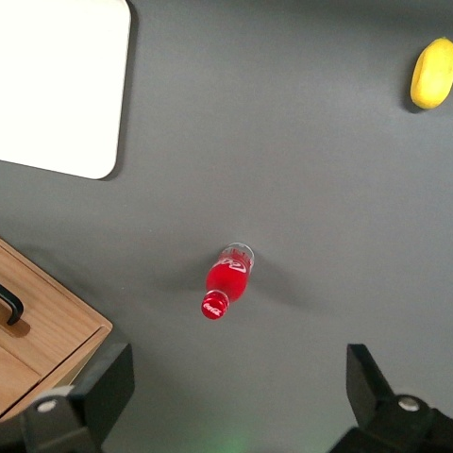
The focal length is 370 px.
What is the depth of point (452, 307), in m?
0.578
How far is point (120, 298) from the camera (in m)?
0.611
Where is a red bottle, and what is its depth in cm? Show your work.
Position in the image: (229, 274)
Opposite edges: (208, 275), (245, 287)
Span in the image = sqrt((245 - 208)**2 + (287 - 275)**2) = 39 px
Actual span ~ 5.1 cm
Depth = focal length * actual span / span in the image = 370 * 5.1 / 39 = 48.4 cm
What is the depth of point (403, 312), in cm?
58.5
